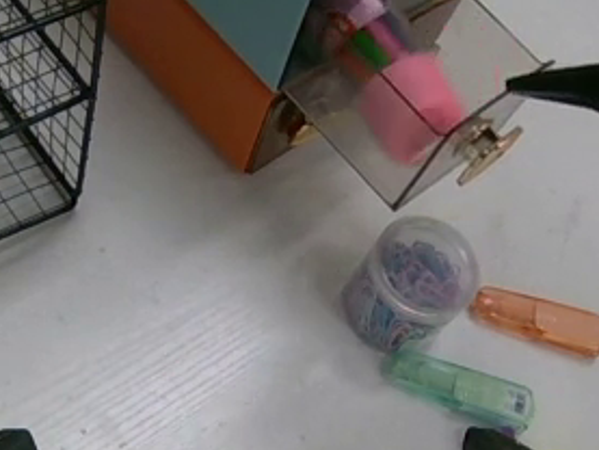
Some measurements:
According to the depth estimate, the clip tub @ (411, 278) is 44.9 centimetres from the camera.
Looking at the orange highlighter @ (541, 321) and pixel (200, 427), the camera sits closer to pixel (200, 427).
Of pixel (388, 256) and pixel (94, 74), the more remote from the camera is pixel (388, 256).
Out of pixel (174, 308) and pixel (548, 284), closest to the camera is pixel (174, 308).
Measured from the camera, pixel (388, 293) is 43.5 centimetres away.
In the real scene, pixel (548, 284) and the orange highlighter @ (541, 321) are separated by 3.8 centimetres, point to point.
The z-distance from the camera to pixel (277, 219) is 49.9 centimetres.
